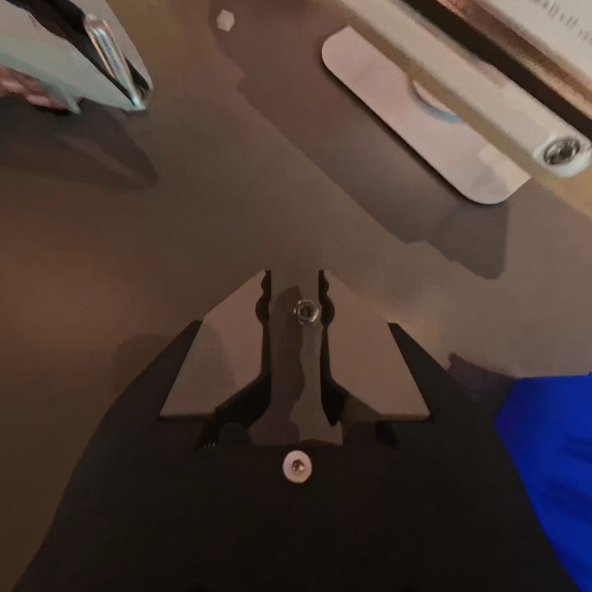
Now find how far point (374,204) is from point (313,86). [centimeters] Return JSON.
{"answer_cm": 13.3}
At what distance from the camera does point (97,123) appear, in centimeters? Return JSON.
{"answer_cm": 21.2}
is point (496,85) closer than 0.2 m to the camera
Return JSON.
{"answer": true}
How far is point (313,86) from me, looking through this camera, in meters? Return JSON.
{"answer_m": 0.234}
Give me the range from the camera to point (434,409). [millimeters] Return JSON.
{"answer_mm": 65}
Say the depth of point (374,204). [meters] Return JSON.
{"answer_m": 0.208}
